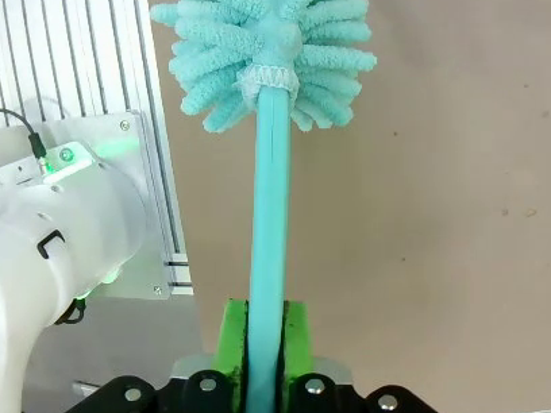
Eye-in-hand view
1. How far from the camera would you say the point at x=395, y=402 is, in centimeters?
Roughly 10.7 centimeters.
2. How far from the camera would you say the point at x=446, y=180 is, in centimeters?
Roughly 34.8 centimeters.
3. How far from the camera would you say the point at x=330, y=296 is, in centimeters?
Roughly 41.0 centimeters.
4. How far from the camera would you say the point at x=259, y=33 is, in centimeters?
Roughly 14.2 centimeters.
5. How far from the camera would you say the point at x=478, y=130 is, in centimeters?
Roughly 32.8 centimeters.
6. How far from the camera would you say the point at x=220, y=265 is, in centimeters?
Roughly 42.4 centimeters.
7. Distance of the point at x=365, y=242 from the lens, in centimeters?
Roughly 38.3 centimeters.
